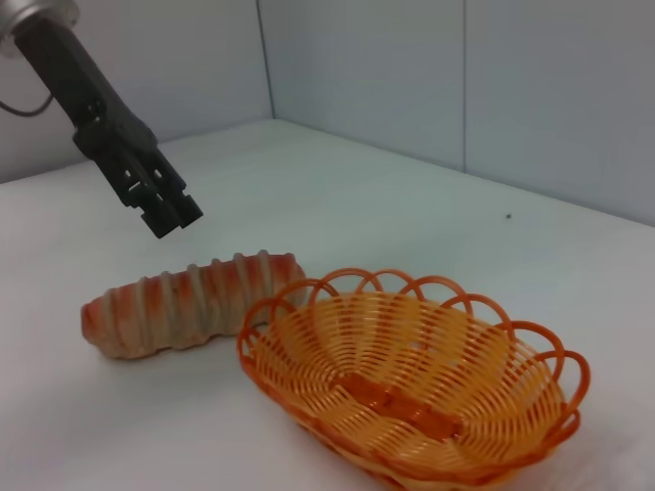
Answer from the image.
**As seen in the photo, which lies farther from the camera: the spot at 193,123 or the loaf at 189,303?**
spot at 193,123

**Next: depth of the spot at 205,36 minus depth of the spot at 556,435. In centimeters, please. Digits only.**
63.4

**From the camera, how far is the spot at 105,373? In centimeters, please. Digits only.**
38.3

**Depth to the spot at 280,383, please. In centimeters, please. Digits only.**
32.3

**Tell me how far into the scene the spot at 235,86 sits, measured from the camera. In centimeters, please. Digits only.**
93.8

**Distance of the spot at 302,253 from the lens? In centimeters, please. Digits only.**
51.0

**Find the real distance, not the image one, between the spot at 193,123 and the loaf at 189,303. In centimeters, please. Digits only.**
58.9

